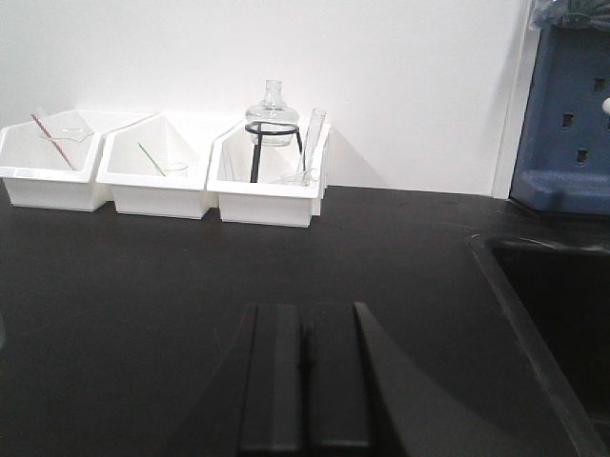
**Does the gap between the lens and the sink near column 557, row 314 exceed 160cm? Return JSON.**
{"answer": false}

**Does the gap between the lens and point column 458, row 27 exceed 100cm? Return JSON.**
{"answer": false}

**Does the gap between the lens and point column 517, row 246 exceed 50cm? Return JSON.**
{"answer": true}

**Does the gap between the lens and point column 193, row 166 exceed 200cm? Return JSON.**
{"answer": false}

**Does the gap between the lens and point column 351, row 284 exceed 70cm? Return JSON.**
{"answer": false}

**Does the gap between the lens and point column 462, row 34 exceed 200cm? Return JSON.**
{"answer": false}

